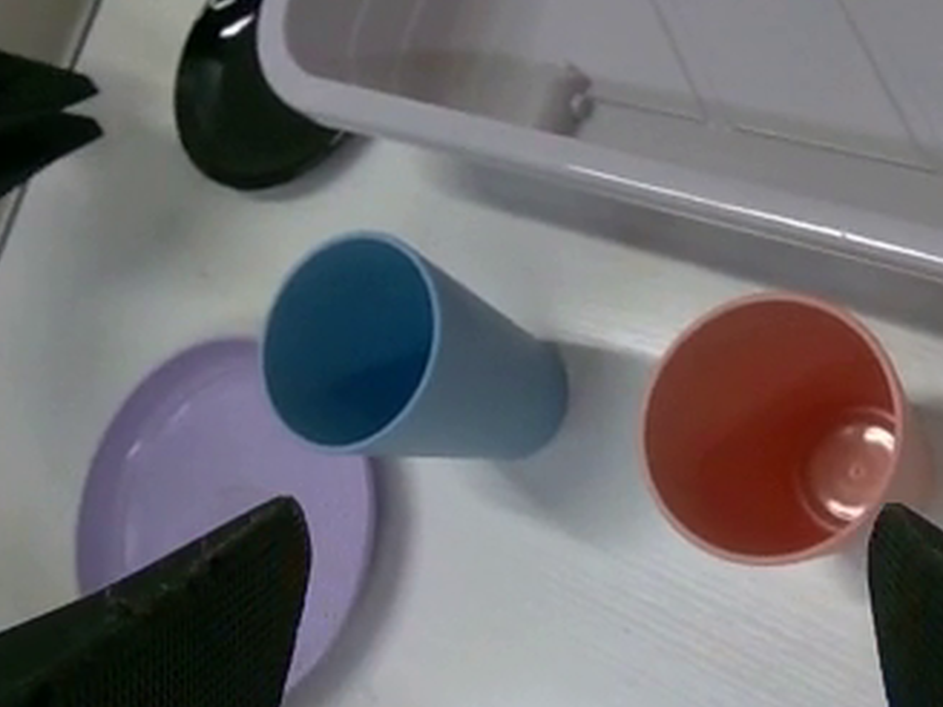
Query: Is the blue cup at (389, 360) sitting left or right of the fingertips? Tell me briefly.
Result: My answer: left.
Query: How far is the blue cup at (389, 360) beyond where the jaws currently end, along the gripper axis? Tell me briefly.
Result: 25.2 cm in the pointing direction.
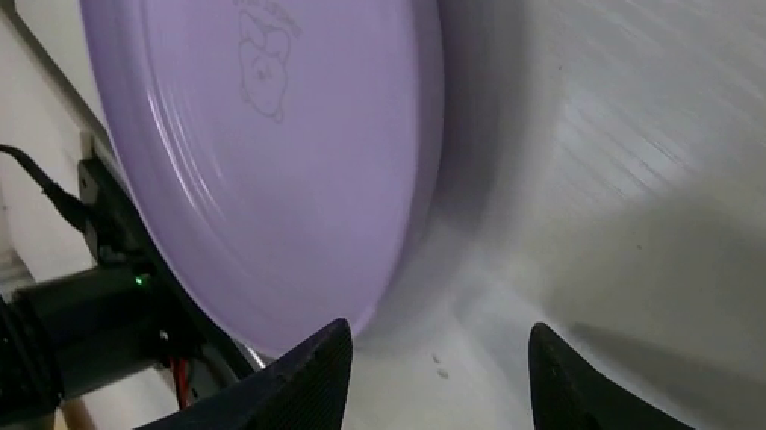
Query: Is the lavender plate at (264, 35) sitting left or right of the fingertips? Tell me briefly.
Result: My answer: left.
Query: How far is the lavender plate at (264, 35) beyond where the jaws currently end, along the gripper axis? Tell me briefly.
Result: 10.3 cm in the pointing direction.
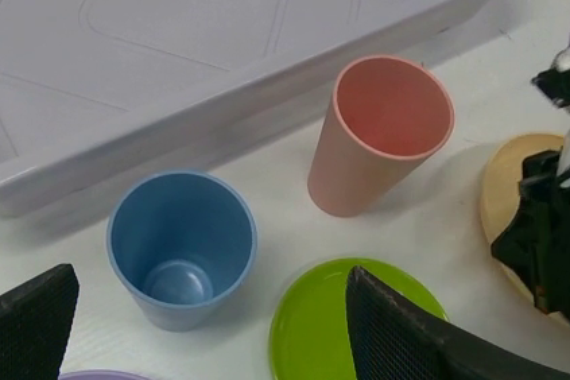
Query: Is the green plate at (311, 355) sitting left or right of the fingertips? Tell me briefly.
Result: My answer: right.
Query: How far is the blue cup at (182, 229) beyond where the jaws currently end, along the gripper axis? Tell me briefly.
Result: 15.6 cm in the pointing direction.
